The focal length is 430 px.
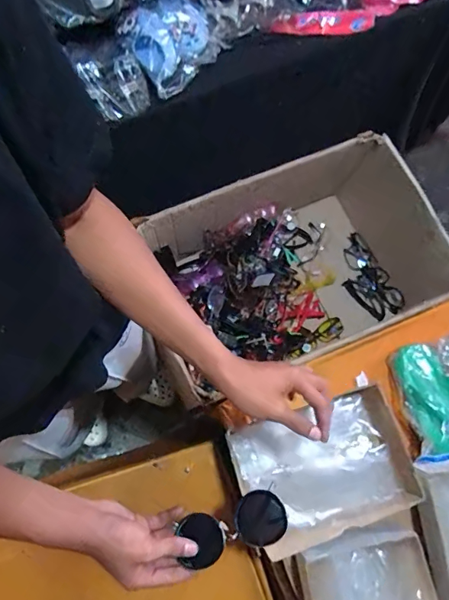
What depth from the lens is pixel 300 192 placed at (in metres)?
1.264

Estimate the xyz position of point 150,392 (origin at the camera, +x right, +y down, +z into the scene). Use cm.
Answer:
(-23.1, 29.0, 135.0)

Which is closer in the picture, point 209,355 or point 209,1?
point 209,355

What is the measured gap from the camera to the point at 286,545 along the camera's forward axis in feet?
1.849

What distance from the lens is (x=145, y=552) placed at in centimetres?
45.5

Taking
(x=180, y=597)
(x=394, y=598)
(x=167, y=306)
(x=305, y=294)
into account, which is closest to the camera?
(x=167, y=306)

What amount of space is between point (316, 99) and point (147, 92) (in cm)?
36.4

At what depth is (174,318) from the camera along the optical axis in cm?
47.0

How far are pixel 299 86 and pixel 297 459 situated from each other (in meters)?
0.770

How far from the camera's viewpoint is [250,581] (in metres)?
0.683

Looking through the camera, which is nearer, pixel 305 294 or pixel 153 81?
pixel 153 81

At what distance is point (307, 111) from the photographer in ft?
3.195

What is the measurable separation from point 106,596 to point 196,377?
37.1 cm

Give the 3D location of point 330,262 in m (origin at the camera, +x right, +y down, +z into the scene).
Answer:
(0.247, -0.087, 1.025)

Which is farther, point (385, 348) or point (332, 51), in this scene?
point (332, 51)

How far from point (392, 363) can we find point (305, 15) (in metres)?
0.730

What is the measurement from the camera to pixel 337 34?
0.921m

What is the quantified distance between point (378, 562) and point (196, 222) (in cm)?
63.8

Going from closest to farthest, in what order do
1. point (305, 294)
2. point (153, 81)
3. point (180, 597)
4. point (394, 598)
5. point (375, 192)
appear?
point (394, 598), point (180, 597), point (153, 81), point (305, 294), point (375, 192)

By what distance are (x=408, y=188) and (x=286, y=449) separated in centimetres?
75.6

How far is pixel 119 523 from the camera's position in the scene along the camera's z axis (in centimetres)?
46.1

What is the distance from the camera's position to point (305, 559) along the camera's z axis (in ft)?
1.838

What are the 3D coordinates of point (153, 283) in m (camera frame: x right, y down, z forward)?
(-0.076, -0.018, 0.465)
